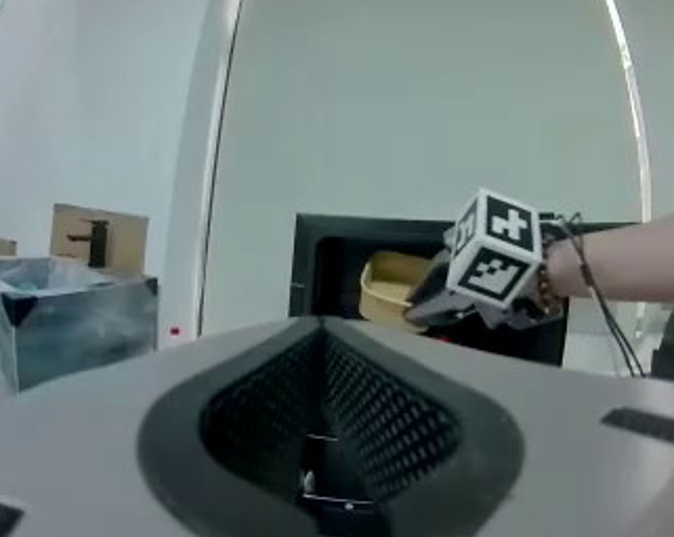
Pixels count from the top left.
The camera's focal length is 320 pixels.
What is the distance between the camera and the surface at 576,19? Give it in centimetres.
Roughly 86.5 centimetres.
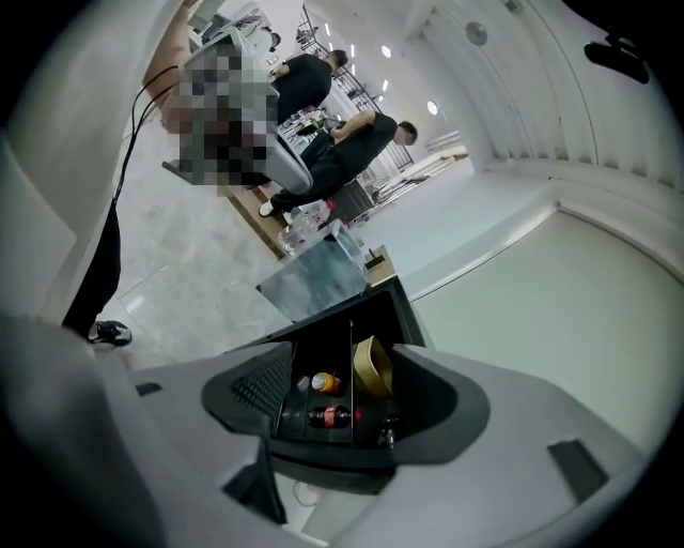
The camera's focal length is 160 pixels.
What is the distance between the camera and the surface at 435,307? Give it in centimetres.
Roughly 96.7 centimetres.
